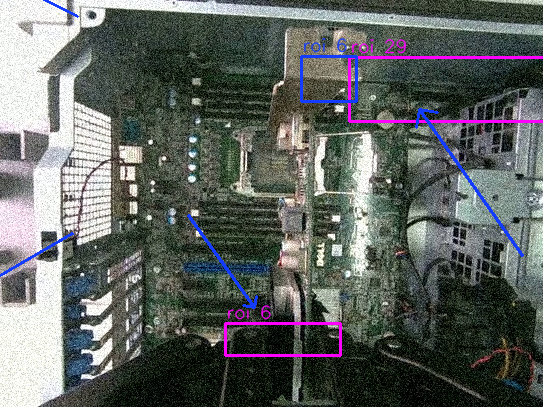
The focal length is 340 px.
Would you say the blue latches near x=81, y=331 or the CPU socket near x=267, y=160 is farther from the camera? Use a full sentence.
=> Of the blue latches near x=81, y=331 and the CPU socket near x=267, y=160, the camera is farther from the CPU socket.
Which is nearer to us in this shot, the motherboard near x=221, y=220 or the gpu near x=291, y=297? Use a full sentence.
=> From the camera's viewpoint, the closer of the motherboard near x=221, y=220 and the gpu near x=291, y=297 is the gpu.
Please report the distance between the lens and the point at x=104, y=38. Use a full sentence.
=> Looking through the camera, the point at x=104, y=38 is about 232 mm away.
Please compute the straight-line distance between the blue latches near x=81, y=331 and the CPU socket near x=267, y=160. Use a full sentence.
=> The distance separating the blue latches near x=81, y=331 and the CPU socket near x=267, y=160 is roughly 229 mm.
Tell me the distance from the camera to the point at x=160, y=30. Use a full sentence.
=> The depth of the point at x=160, y=30 is 243 mm.
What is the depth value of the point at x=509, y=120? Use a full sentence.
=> The point at x=509, y=120 has a depth from the camera of 303 mm.
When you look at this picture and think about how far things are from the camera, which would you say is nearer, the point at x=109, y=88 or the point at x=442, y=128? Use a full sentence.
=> Of the point at x=109, y=88 and the point at x=442, y=128, the lower depth value goes to the point at x=109, y=88.
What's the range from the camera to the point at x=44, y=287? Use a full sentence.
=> The scene depth at the point at x=44, y=287 is 212 mm.
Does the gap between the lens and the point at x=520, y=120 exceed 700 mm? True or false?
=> False.
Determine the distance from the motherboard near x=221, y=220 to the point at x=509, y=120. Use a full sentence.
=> The distance of the motherboard near x=221, y=220 from the point at x=509, y=120 is about 294 mm.
